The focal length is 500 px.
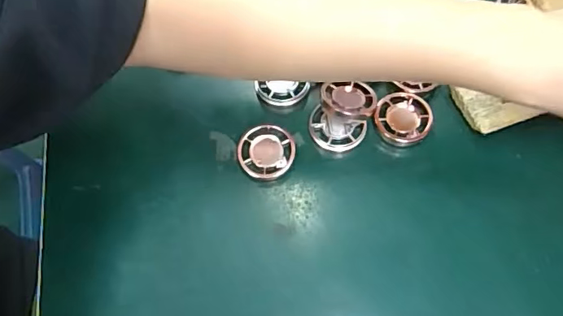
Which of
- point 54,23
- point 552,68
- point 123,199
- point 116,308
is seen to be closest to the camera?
point 54,23

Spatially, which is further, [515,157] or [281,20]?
[515,157]

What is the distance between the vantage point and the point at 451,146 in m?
0.35

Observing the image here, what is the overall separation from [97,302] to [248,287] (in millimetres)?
94

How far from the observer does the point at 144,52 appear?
28.3 centimetres

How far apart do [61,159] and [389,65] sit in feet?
0.76

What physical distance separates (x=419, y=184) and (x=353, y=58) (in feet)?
0.36

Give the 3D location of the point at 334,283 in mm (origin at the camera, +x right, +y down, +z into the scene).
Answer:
(32, 77, 308)

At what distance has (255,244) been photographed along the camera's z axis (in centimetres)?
32.1

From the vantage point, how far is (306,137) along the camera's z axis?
14.01 inches

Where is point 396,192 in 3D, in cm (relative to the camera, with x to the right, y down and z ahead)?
(7.7, 2.3, 33.9)

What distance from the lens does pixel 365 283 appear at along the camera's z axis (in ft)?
1.02

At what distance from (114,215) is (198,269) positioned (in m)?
0.07

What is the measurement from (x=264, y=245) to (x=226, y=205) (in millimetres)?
38

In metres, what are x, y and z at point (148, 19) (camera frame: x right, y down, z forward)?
(-0.072, -0.075, 0.266)

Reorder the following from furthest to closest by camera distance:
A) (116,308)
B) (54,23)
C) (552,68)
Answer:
(116,308) > (552,68) > (54,23)

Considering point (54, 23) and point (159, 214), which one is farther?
point (159, 214)

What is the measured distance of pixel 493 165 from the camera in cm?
34.1

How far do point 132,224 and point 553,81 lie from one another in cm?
26.4

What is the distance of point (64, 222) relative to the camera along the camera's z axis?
332 mm

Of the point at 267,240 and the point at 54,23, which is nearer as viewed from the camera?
the point at 54,23

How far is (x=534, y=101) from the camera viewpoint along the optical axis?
10.73 inches

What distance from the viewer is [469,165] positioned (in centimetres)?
34.3
